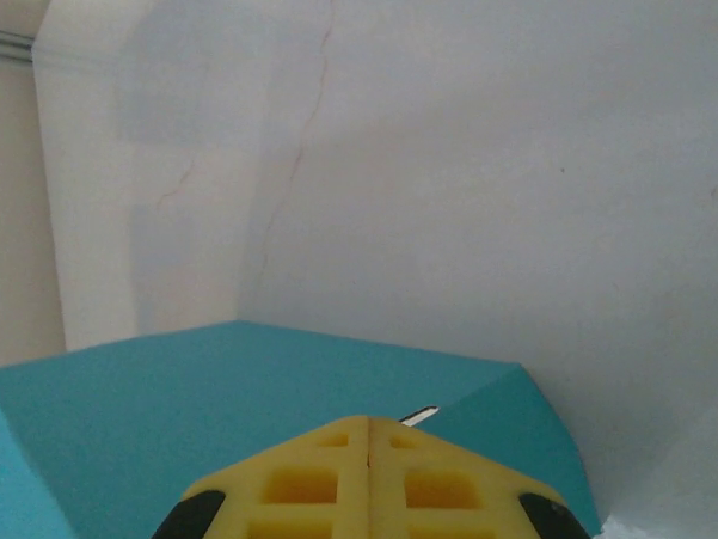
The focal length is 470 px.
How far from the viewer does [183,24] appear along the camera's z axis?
0.32m

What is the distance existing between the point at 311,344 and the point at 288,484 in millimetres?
143

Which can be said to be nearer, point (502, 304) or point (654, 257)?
point (654, 257)

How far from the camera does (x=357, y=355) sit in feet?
0.62

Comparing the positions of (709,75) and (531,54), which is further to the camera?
(531,54)

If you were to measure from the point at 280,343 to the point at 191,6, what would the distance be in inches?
9.27

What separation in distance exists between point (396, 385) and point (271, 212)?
14.3 cm

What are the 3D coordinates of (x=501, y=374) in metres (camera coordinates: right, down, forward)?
(0.045, 0.033, 0.147)

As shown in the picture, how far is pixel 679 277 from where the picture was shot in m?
0.12

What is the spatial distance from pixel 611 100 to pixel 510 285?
62mm

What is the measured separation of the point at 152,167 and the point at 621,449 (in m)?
0.37

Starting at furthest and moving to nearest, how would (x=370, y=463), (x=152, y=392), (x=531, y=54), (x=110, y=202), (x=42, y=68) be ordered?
(x=42, y=68) → (x=110, y=202) → (x=152, y=392) → (x=531, y=54) → (x=370, y=463)

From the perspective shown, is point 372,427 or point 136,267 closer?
point 372,427

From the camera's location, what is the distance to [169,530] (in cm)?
5.5

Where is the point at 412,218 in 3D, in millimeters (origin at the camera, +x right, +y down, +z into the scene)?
(21, -20, 187)

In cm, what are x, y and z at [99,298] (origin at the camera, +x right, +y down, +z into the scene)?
(-29.1, 3.2, 52.8)

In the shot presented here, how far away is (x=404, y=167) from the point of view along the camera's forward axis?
0.19 meters

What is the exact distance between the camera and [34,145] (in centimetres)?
73.4

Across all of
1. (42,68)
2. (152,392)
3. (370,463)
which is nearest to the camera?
(370,463)

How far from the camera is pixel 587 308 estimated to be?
0.14 meters

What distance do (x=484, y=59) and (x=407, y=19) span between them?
0.135 ft

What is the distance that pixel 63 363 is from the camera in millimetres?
212

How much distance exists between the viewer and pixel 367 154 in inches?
7.94
